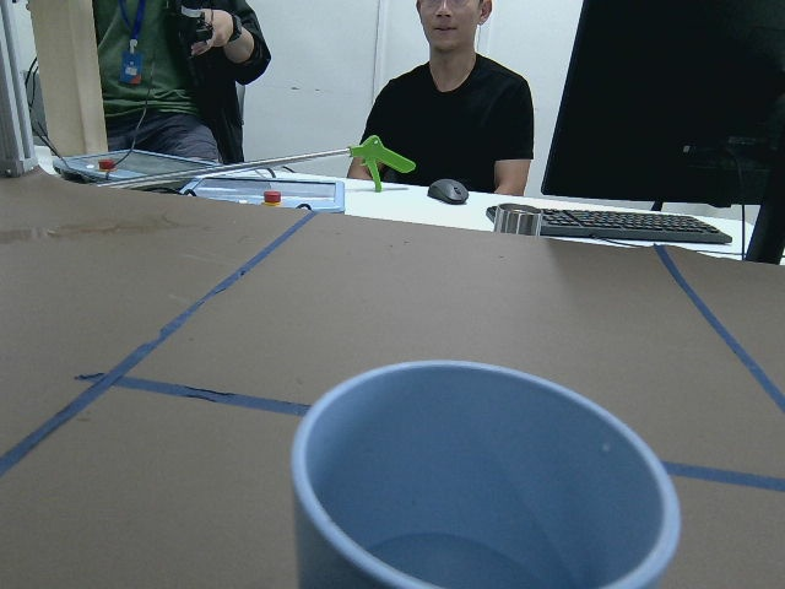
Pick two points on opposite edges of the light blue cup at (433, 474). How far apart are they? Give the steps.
Real size: about 7.8 cm
Edge pixels: (293, 474), (666, 474)
Apparent size = 666 - 293 = 373 px
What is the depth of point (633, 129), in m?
0.691
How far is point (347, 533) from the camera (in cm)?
15.1
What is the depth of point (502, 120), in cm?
151.3
